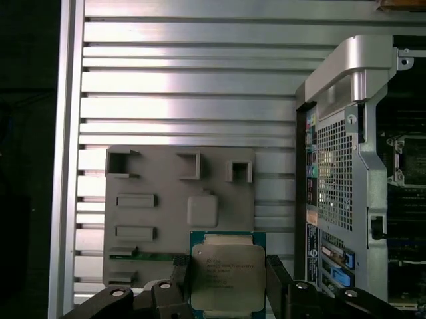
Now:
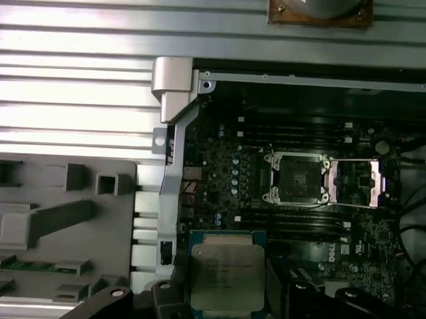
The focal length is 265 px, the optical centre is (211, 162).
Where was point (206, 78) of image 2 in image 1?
[404, 55]
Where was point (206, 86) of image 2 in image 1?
[404, 63]
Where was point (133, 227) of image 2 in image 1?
[254, 215]
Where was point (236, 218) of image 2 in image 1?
hidden
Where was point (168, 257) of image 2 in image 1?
[378, 231]
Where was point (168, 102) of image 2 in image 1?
[367, 80]
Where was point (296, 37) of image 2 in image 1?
[406, 22]
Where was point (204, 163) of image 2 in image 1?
hidden
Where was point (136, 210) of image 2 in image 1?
[257, 198]
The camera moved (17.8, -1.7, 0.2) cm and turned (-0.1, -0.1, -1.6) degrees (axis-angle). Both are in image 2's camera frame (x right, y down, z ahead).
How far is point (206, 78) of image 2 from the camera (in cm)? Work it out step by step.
Match in image 1: (404, 55)
Lens distortion: small
Corrected for the turn = (404, 55) rotated by (0.1, 0.1, 1.6) degrees = (408, 60)
Disparity in x = 408 − 206 = 202 px
Pixels from centre = 408 − 211 = 197 px
Depth = (focal length × move right − pixels from centre × move ahead) ÷ disparity = (265 × 17.8 − 197 × 0.2) ÷ 202 = (4717 − 39.4) ÷ 202 = 4677.6 ÷ 202 = 23.2 cm
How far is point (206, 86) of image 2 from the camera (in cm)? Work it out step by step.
Match in image 1: (404, 63)
Lens distortion: small
Corrected for the turn = (404, 63) rotated by (0.1, 0.1, 1.6) degrees = (408, 68)
Disparity in x = 408 − 206 = 202 px
Pixels from centre = 408 − 211 = 197 px
Depth = (focal length × move right − pixels from centre × move ahead) ÷ disparity = (265 × 17.8 − 197 × 0.2) ÷ 202 = (4717 − 39.4) ÷ 202 = 4677.6 ÷ 202 = 23.2 cm
